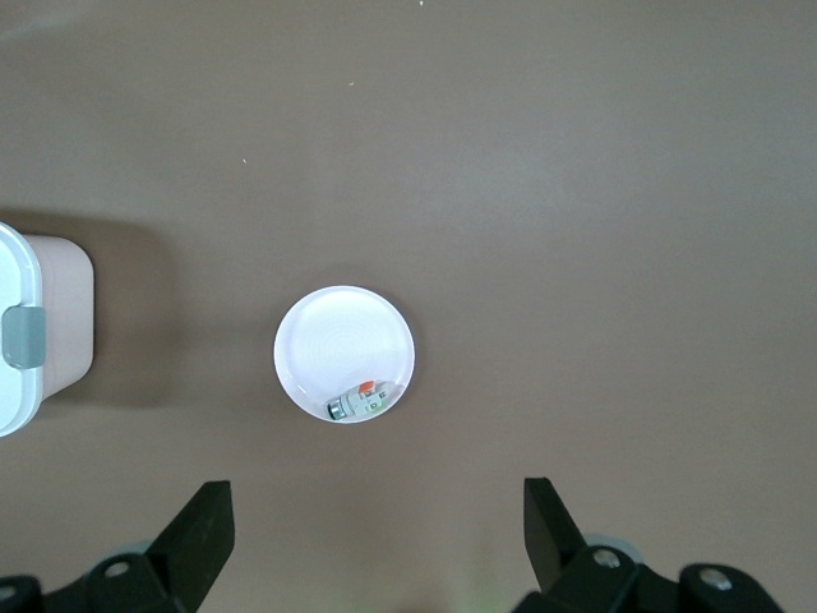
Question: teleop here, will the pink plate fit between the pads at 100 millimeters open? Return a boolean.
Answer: false

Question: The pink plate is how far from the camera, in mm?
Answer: 655

